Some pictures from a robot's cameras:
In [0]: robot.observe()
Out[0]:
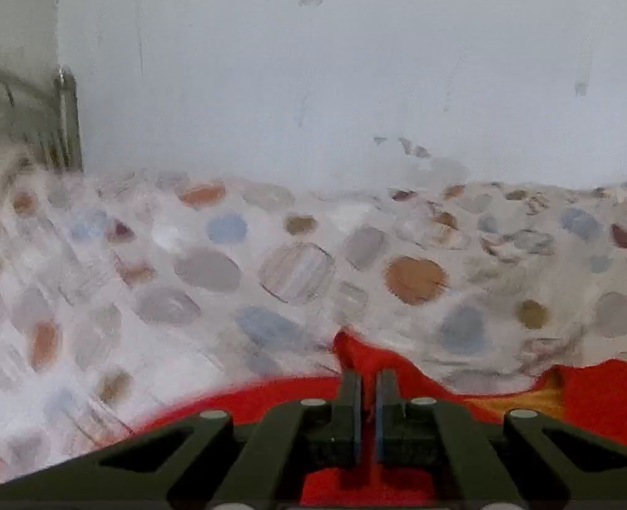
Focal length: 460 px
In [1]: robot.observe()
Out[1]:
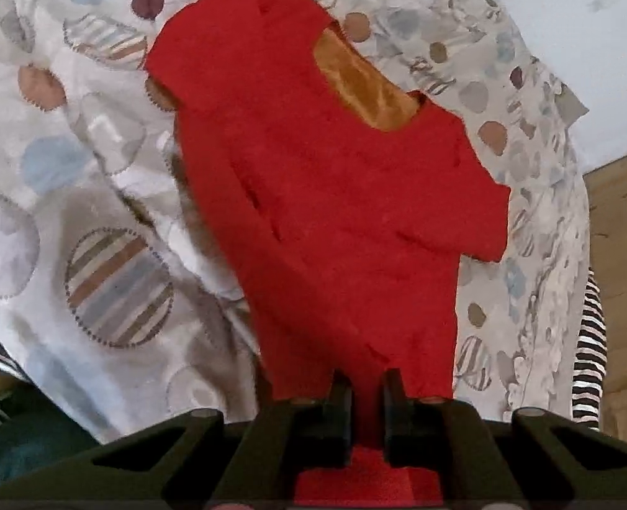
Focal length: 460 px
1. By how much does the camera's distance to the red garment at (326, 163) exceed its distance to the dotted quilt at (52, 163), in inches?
5.5in
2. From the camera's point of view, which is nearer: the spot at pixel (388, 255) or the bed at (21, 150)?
the bed at (21, 150)
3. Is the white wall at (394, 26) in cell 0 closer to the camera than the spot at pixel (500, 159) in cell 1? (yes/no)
no
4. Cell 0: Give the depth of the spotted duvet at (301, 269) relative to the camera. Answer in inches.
19.8in
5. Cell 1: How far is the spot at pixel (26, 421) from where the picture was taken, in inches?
11.3in
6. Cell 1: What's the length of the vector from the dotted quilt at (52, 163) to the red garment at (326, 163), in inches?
9.8in
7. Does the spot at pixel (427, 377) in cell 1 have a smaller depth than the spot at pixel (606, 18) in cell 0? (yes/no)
yes
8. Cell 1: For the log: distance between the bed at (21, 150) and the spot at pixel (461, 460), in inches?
13.4in
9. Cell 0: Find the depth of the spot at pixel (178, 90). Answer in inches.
55.1in
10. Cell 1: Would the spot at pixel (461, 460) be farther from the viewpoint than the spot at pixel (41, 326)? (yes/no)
no
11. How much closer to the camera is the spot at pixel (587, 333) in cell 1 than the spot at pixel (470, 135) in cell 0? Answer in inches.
13.7in
